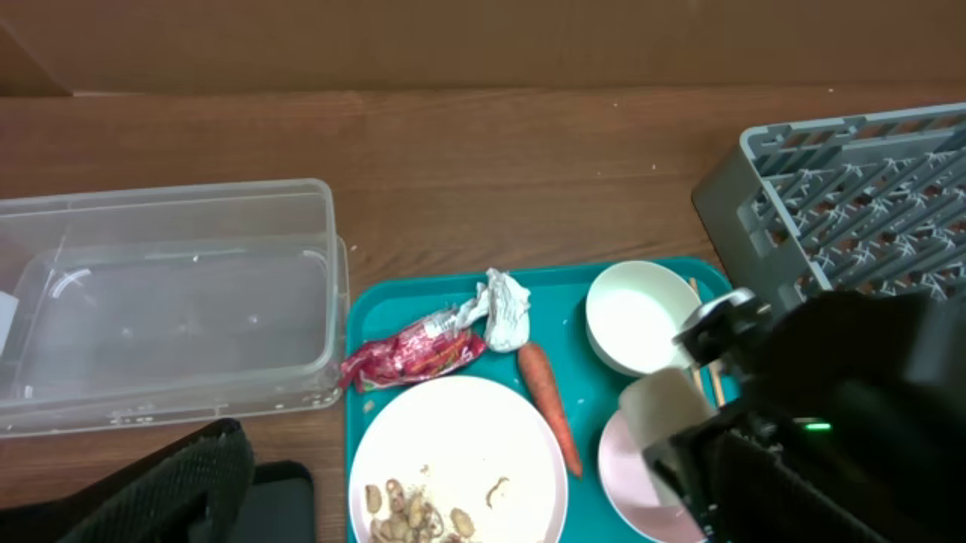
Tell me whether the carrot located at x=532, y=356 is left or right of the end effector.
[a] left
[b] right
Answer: b
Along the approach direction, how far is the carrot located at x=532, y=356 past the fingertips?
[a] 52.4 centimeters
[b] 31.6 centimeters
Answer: b
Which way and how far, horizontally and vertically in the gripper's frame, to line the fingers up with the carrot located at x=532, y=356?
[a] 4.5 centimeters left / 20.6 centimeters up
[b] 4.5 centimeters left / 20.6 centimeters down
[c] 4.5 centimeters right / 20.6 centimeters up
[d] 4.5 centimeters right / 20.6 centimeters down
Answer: d
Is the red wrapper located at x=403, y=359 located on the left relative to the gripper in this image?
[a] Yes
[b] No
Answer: a
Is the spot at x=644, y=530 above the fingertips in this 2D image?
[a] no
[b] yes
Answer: a
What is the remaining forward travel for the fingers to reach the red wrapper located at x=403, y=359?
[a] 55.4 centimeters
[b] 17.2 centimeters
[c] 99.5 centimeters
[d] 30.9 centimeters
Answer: d
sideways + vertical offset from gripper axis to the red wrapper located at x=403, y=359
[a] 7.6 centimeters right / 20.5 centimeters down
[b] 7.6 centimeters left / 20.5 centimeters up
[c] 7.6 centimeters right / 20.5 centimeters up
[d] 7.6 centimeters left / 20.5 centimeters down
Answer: d
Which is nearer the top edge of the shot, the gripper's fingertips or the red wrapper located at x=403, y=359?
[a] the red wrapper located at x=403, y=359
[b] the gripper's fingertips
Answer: a
